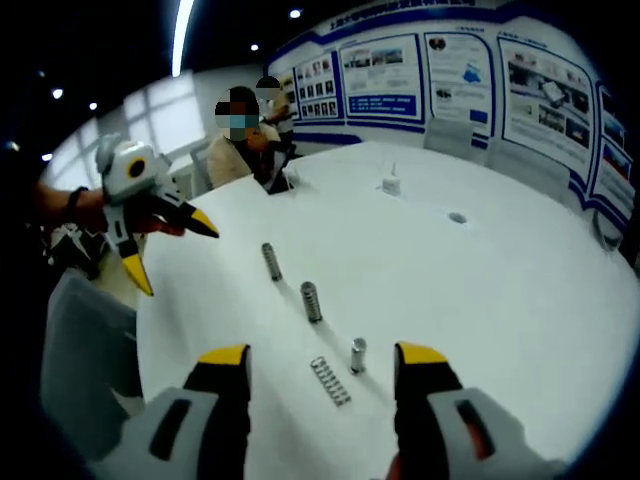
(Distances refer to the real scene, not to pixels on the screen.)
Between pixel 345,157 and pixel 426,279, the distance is 66.1 centimeters.
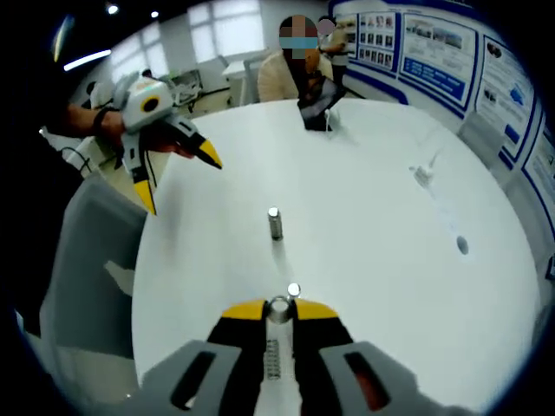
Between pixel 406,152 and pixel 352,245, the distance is 34.2 centimeters.
